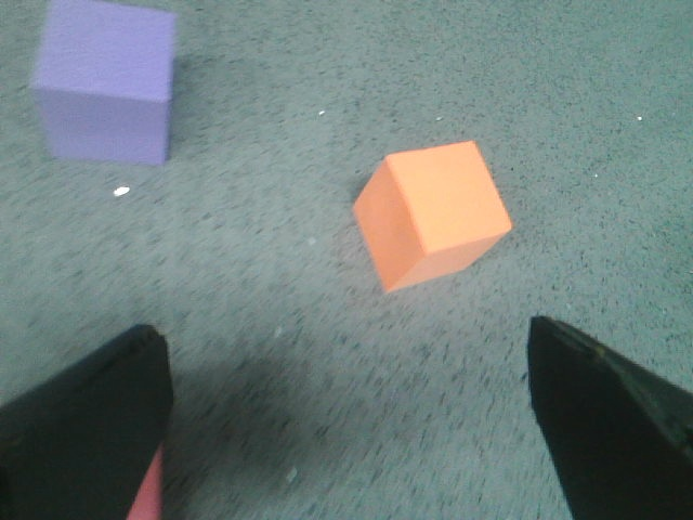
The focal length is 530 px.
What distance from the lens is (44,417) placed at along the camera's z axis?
0.066 meters

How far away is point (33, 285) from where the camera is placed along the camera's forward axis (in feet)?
0.870

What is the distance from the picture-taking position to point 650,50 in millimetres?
522

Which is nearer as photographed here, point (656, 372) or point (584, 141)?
point (656, 372)

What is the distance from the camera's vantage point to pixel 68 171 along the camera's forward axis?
0.968ft

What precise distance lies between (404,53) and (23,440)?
0.401 metres

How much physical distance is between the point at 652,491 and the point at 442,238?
21.1 cm

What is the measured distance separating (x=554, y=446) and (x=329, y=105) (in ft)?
1.022

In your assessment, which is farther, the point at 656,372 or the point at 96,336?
the point at 656,372

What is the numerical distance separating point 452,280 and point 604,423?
10.38 inches

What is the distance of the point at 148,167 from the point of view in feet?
1.020

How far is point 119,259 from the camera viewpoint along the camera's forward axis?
283 millimetres

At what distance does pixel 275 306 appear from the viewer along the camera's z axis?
0.298m

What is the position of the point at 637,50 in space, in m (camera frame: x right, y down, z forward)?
(0.279, -0.178, 0.515)

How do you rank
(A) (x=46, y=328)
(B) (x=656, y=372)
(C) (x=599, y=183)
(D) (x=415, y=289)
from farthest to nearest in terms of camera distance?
1. (C) (x=599, y=183)
2. (B) (x=656, y=372)
3. (D) (x=415, y=289)
4. (A) (x=46, y=328)

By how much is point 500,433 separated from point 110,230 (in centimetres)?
24.5

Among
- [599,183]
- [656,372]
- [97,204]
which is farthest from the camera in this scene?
[599,183]

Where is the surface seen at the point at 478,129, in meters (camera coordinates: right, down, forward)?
(0.100, -0.081, 0.406)

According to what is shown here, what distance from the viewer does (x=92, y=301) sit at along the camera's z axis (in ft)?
0.885

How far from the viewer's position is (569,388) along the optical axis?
8.8 cm

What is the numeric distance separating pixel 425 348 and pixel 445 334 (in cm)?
1.7

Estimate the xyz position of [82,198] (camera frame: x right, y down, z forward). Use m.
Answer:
(-0.144, -0.020, 0.291)

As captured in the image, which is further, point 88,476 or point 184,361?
point 184,361
